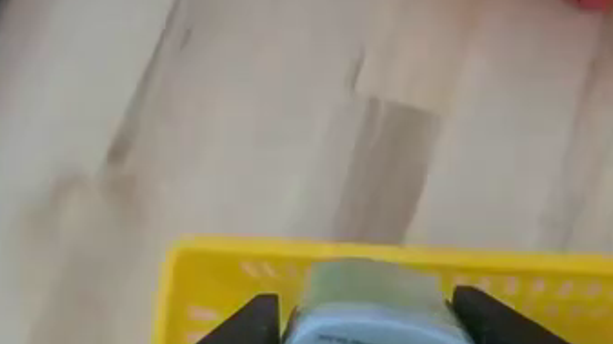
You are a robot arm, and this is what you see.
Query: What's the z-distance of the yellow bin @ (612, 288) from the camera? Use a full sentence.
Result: The estimated depth of the yellow bin @ (612, 288) from the camera is 15.1 centimetres.
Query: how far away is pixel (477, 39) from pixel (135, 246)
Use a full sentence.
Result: Taking depth into account, pixel (135, 246) and pixel (477, 39) are 15.8 centimetres apart.
